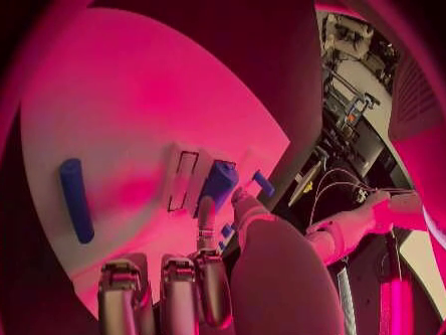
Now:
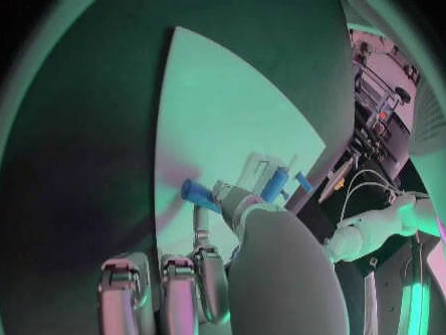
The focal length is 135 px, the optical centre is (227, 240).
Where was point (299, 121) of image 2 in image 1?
[248, 101]
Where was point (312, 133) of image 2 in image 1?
[271, 122]
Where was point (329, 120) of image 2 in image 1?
[294, 109]
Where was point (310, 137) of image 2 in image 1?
[269, 127]
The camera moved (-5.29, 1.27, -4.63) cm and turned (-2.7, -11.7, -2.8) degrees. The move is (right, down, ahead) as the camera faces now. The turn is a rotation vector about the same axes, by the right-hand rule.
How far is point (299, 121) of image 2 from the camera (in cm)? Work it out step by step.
In image 1: (248, 101)
Lens distortion: too large to triangulate
Depth ~ 15.0 cm
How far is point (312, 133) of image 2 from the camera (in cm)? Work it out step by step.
In image 1: (271, 122)
Lens distortion: too large to triangulate
Depth ~ 19.1 cm
